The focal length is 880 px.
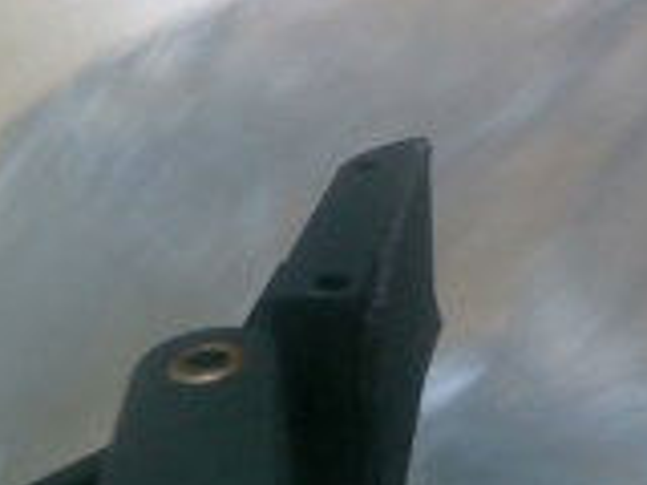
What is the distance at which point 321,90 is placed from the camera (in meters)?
0.320

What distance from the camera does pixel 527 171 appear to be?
0.959ft

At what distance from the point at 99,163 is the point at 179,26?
0.071 m

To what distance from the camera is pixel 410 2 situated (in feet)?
1.139

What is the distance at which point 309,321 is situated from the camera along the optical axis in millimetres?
76

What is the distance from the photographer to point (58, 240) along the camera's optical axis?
288mm

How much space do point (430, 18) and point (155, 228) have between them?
13.4 centimetres

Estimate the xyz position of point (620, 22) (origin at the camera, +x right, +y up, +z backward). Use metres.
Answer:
(0.118, 0.088, -0.331)

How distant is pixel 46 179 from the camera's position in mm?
301

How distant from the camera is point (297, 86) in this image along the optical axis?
0.321m

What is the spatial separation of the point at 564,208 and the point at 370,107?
7.9cm

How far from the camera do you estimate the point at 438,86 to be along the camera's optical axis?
317mm

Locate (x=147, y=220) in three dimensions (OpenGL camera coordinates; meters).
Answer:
(-0.053, 0.008, -0.293)

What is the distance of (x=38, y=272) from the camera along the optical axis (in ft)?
0.925

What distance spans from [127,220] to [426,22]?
0.441ft

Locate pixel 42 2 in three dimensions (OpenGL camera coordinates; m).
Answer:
(-0.104, 0.093, -0.356)
